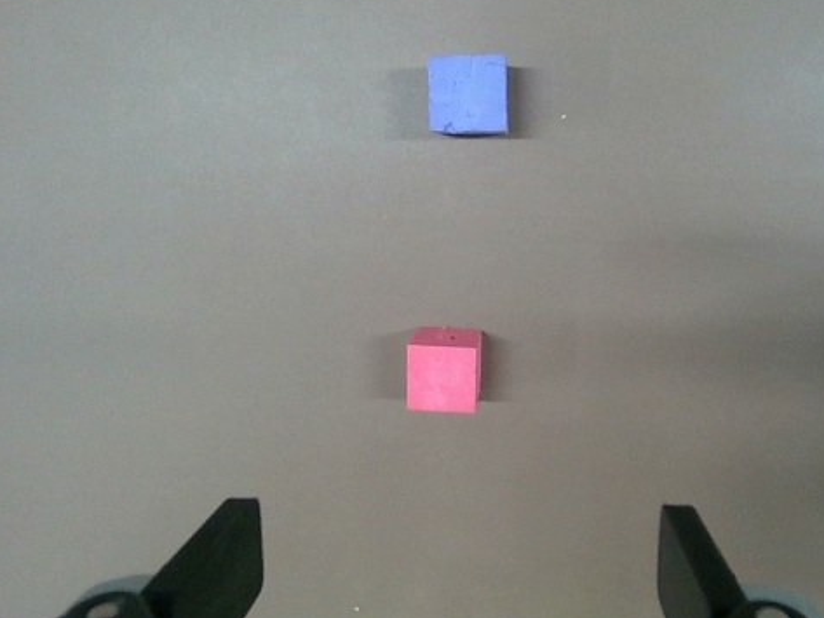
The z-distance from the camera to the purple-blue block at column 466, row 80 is 0.532 meters.
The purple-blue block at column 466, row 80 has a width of 0.061 meters.
